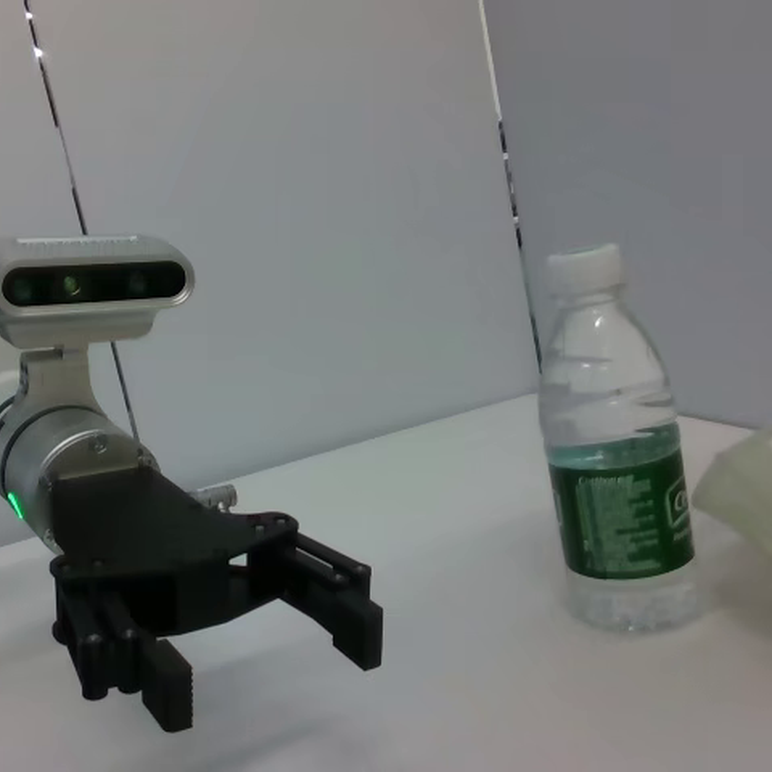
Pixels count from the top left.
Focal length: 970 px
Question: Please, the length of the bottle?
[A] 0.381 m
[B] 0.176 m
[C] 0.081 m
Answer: [B] 0.176 m

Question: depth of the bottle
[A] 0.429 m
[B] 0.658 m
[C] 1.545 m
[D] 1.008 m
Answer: [A] 0.429 m

